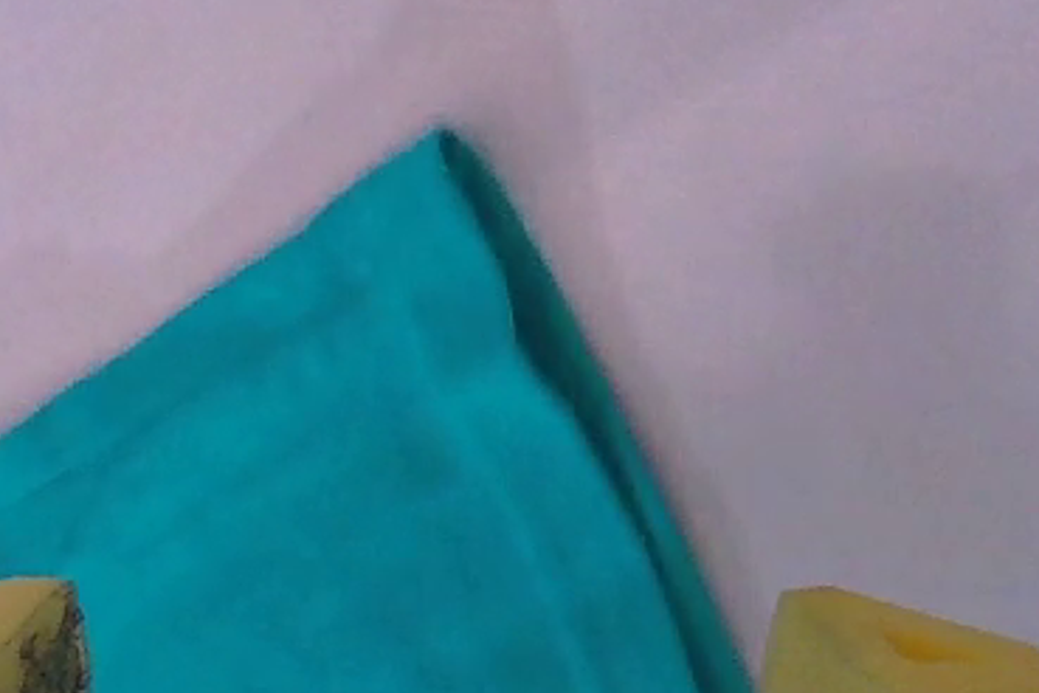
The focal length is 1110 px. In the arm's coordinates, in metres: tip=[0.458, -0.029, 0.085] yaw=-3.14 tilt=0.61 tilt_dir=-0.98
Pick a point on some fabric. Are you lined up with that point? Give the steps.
Fabric: at (420, 671)
Where the gripper would land if lowered vertically: (596, 497)
Error right in the picture ≈ -0.027 m
Error up in the picture ≈ -0.029 m
Picture right, in the arm's axes = (cos(yaw), sin(yaw)) = (cos(-3.14), sin(-3.14)) = (-1.000, -0.002)
Picture up, in the arm's axes = (-sin(yaw), cos(yaw)) = (0.002, -1.000)
Move = error right · picture right + error up · picture up = -0.027 · (-1.000, -0.002) + (-0.029) · (0.002, -1.000) = (0.027, 0.029) m
New position = tip + move = (0.458, -0.029) + (0.027, 0.029) = (0.485, 0.000) m
Distance to move = √(0.027² + 0.029²) = 0.040 m
Lined up (within 0.02 m)? 0.040 ≥ 0.02, so no
